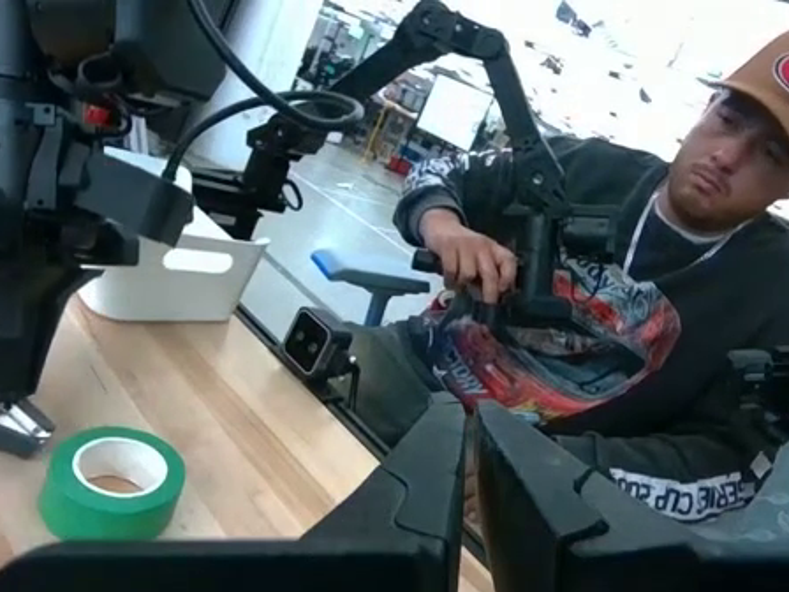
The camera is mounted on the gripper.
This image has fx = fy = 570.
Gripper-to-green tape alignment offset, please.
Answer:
170 millimeters to the left and 110 millimeters down, then it's aligned.
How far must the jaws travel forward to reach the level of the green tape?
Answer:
Estimated 155 millimeters.
